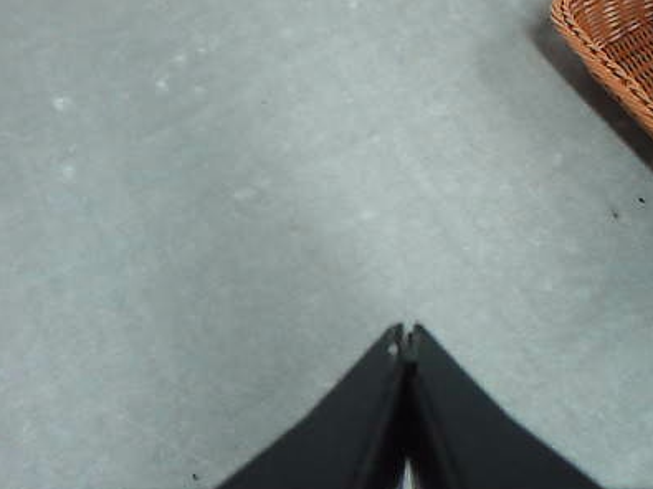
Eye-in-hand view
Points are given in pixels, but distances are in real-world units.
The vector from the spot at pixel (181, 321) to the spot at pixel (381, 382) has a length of 444 mm.
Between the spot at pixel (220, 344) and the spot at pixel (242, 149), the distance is 163 mm.
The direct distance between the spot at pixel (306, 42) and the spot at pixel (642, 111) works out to 290 mm.
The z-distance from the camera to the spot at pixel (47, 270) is 568 mm.
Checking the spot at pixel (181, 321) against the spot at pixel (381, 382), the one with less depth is the spot at pixel (381, 382).
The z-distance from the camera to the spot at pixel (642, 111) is 519 mm.
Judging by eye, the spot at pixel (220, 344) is 524 mm from the camera.
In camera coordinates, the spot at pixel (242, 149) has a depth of 602 mm.
